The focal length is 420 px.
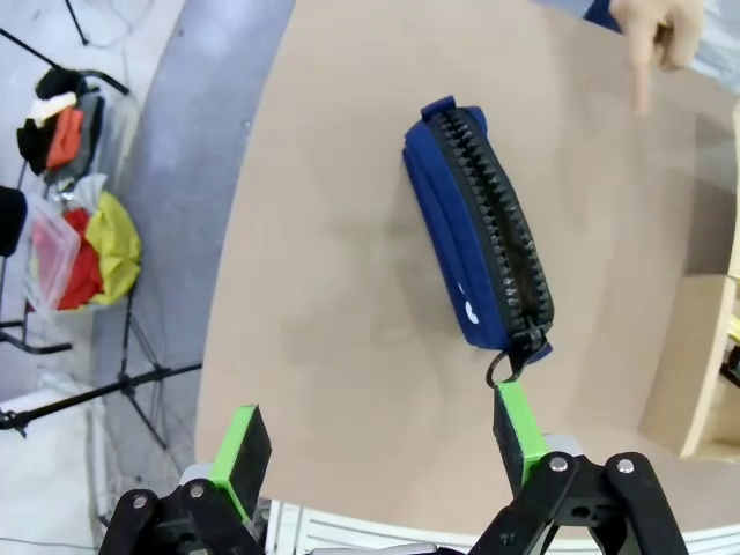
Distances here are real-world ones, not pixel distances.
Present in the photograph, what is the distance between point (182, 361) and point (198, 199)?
0.530 m

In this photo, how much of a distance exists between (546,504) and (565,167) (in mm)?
382

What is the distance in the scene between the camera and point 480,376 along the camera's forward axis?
0.388 meters

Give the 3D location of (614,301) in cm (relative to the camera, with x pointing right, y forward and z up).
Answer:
(25.1, 38.2, -1.8)

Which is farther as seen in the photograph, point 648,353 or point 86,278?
point 86,278

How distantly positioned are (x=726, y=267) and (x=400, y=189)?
0.406 m

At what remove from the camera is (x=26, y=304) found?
1.106 meters

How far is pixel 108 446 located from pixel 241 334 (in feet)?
4.404

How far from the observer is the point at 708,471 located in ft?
1.237

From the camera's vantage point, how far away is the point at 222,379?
0.399 m

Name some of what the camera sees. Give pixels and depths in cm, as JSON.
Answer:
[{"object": "navy pouch", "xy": [479, 260], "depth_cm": 29.6}]

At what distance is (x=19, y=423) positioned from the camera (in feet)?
1.786

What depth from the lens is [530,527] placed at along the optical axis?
0.073 meters

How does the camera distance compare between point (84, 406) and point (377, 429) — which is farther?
point (84, 406)

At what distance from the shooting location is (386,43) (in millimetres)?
388

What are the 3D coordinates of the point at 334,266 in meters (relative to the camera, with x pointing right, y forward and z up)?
(-0.033, 0.392, 0.016)

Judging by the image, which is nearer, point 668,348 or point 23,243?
point 668,348

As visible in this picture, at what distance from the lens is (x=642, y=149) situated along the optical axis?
0.378m
